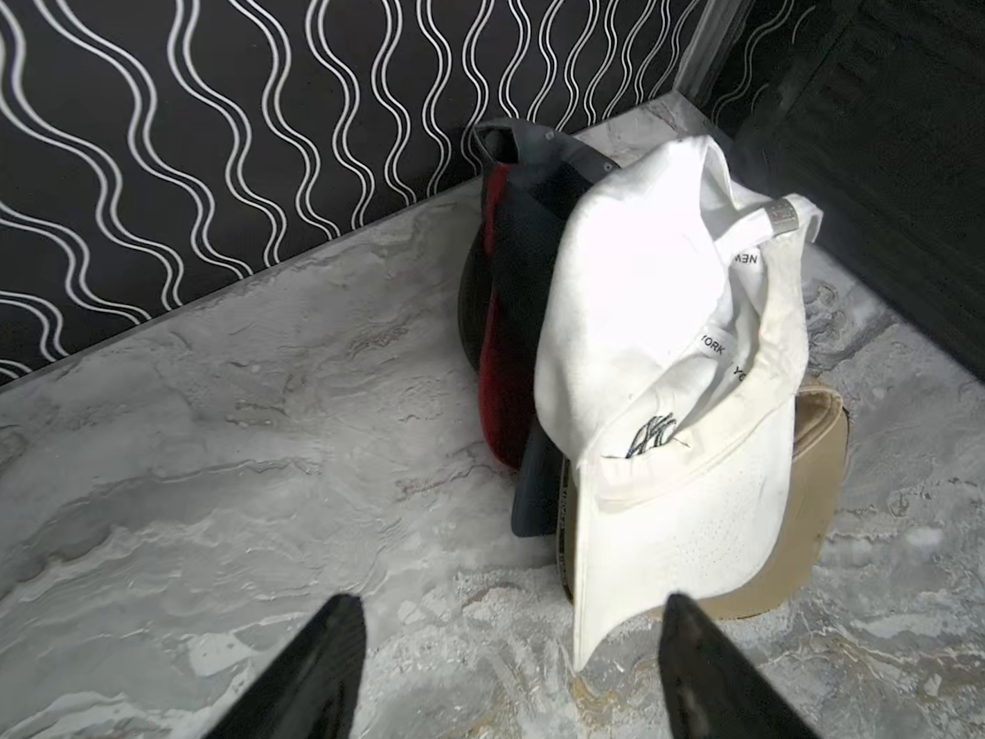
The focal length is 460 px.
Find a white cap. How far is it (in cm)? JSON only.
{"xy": [672, 356], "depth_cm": 20.0}
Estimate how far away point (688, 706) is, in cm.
8.4
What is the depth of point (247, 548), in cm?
29.0
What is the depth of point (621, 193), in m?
0.216
